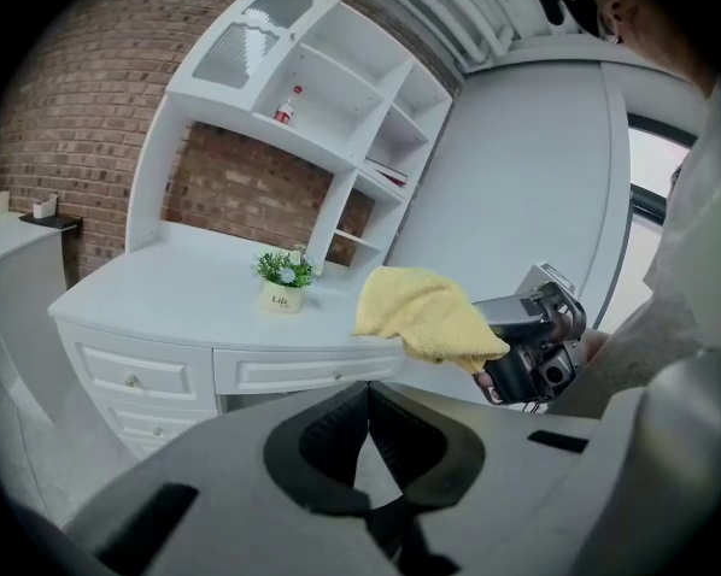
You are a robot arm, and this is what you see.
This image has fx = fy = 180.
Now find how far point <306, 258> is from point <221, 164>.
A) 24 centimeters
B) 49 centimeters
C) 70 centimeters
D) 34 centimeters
C
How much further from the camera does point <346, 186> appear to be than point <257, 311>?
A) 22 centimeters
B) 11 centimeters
A
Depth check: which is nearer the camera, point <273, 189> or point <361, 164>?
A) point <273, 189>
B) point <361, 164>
B
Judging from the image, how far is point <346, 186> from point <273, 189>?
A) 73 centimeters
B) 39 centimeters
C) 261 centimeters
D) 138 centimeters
B
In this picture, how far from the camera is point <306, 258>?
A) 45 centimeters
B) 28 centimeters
A
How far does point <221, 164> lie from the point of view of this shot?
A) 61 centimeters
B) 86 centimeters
A
